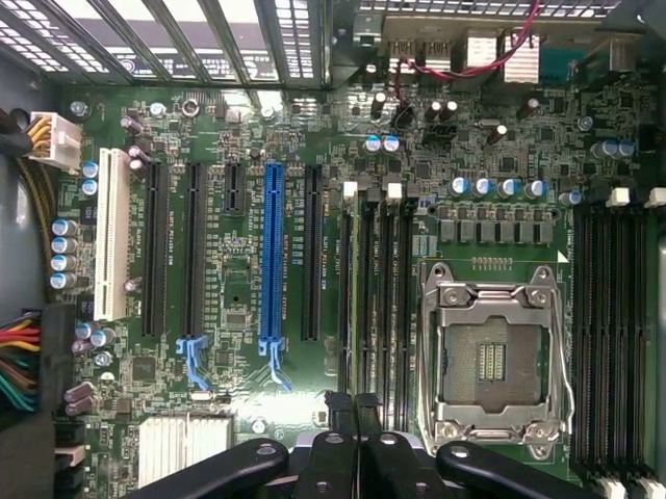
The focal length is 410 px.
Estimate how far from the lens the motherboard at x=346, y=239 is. That's 21.9 cm.
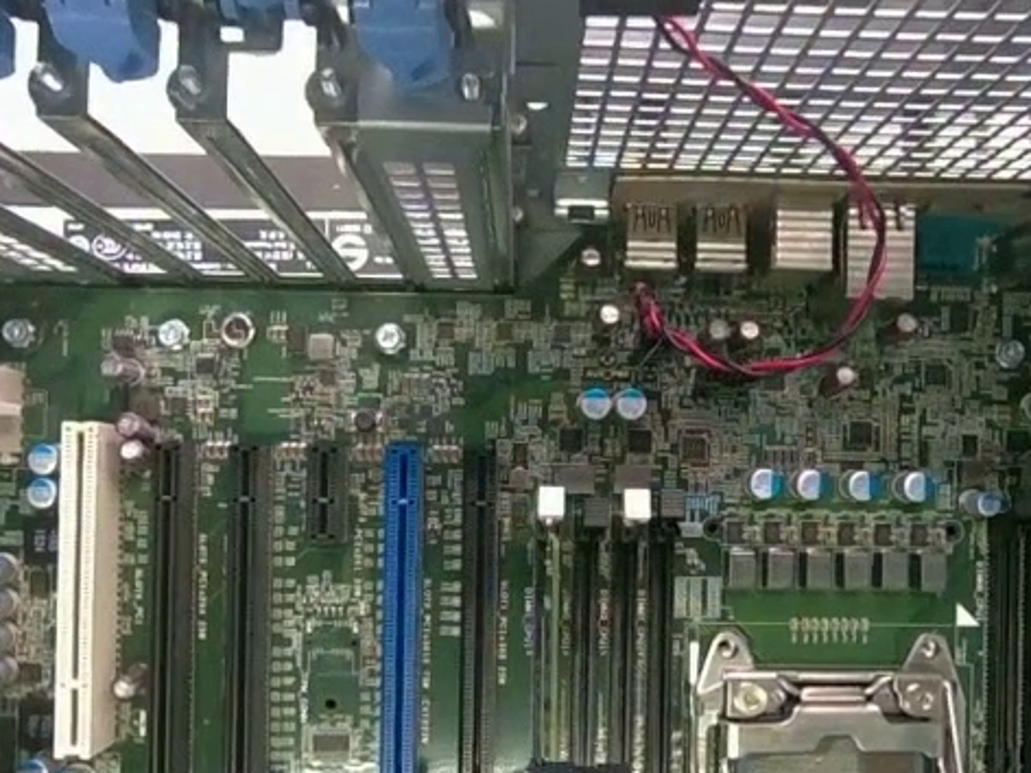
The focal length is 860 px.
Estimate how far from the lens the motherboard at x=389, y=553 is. That's 23.0 cm.
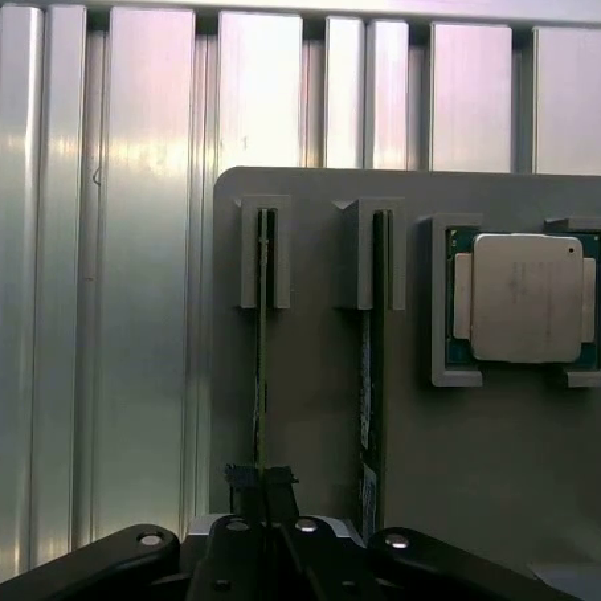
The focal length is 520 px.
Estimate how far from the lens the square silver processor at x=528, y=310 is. That's 17.2 cm.
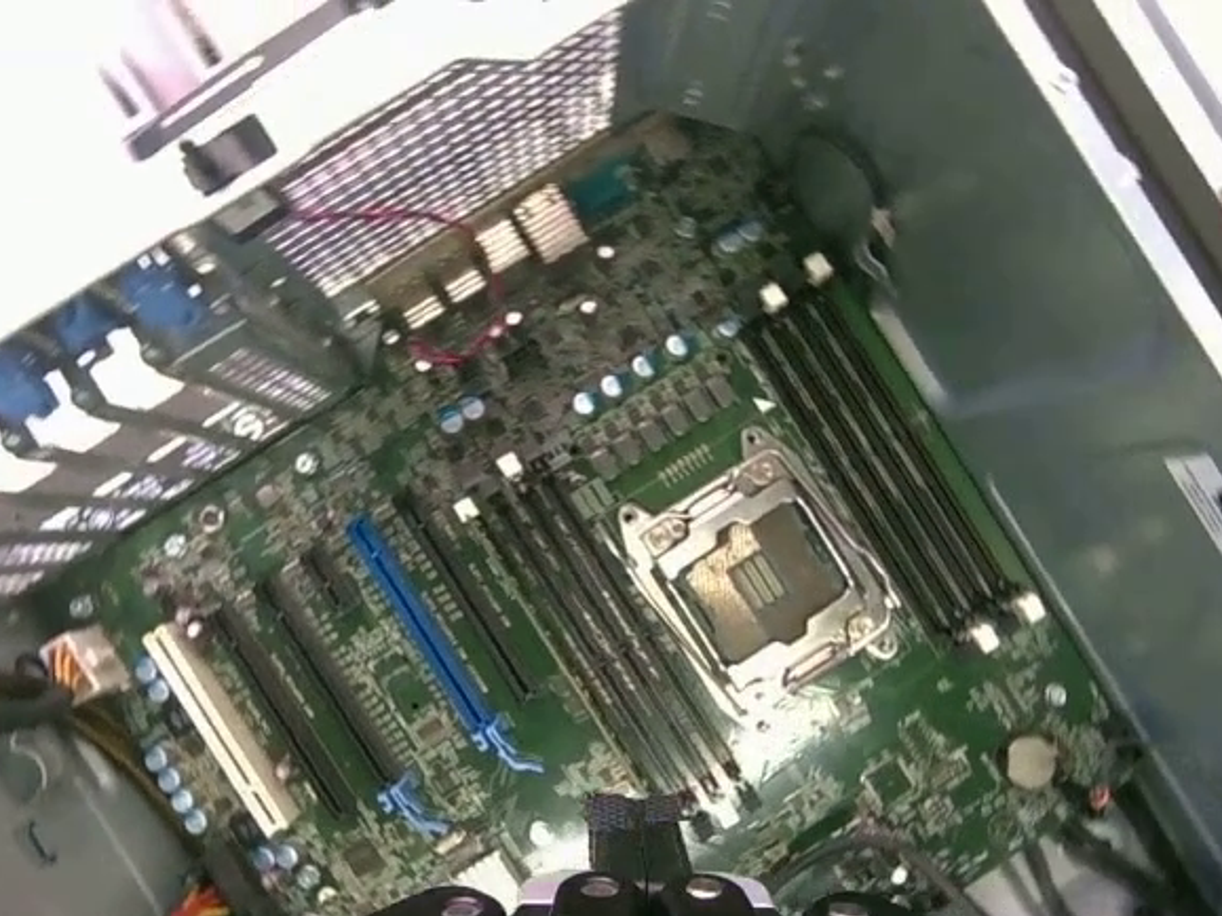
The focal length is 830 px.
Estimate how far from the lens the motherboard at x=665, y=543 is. That's 31.4 cm.
